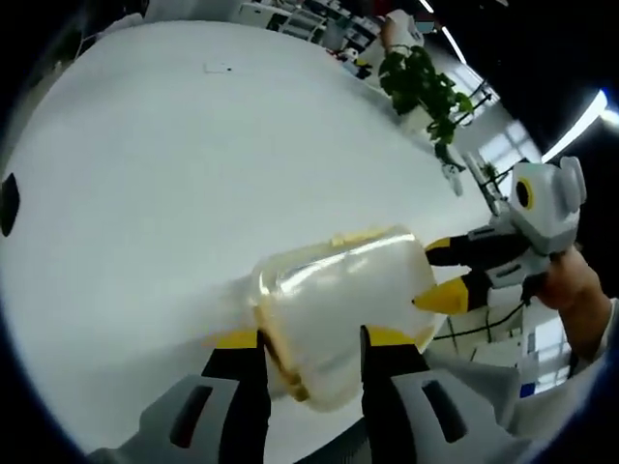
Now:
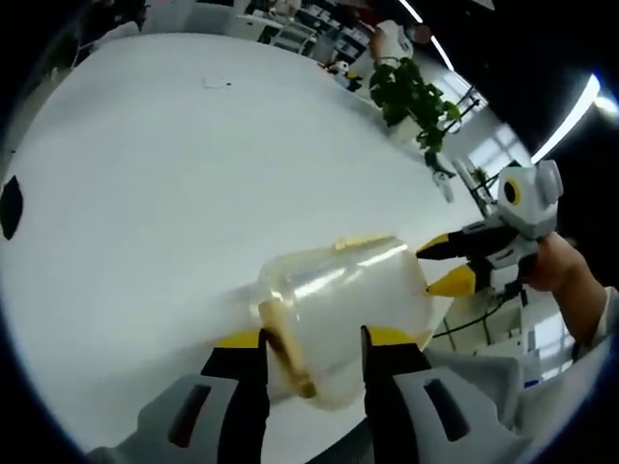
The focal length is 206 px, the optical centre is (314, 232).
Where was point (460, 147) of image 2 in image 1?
[472, 140]
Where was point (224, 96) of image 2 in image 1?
[228, 84]
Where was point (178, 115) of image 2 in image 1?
[179, 104]
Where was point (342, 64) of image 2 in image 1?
[352, 51]
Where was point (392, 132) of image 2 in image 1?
[402, 121]
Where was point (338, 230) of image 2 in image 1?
[341, 223]
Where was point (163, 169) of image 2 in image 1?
[163, 161]
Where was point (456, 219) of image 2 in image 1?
[463, 214]
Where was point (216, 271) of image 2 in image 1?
[213, 265]
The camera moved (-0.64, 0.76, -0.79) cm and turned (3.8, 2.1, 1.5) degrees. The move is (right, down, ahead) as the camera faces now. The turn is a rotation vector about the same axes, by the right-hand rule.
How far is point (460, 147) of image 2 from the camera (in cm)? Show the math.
Match in image 1: (472, 140)
Lens distortion: too large to triangulate
Depth ≈ 367.7 cm
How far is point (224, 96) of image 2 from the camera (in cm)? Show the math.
Match in image 1: (228, 84)
Lens distortion: too large to triangulate
Depth ≈ 29.3 cm
